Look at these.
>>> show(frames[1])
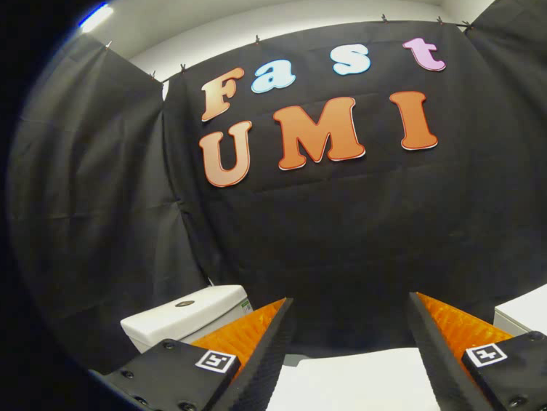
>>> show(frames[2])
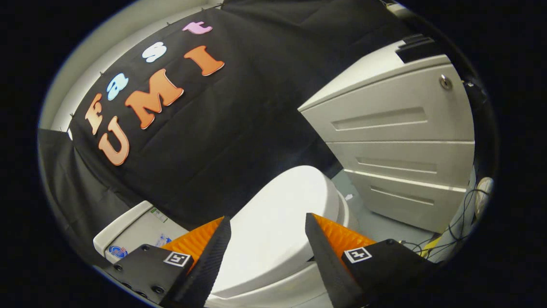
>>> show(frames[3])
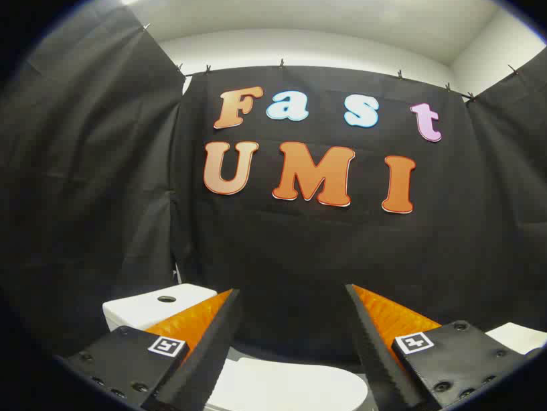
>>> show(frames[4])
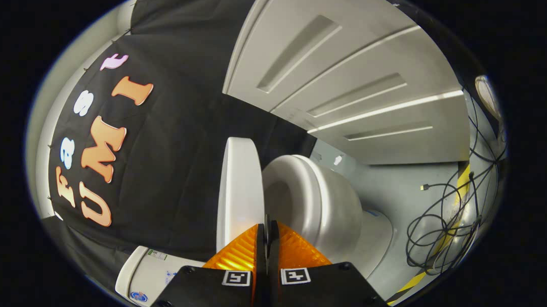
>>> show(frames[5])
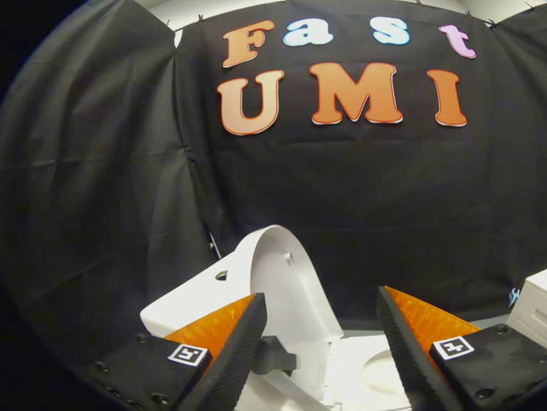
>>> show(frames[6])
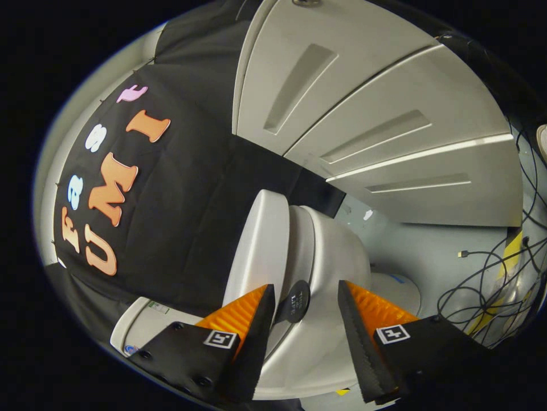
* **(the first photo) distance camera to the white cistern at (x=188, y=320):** 0.442 m
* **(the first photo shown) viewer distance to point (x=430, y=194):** 0.841 m
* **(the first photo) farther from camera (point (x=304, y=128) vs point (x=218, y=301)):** point (x=304, y=128)
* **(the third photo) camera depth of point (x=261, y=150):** 1.146 m
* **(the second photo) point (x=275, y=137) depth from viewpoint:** 1.057 m
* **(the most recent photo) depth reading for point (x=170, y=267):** 1.003 m
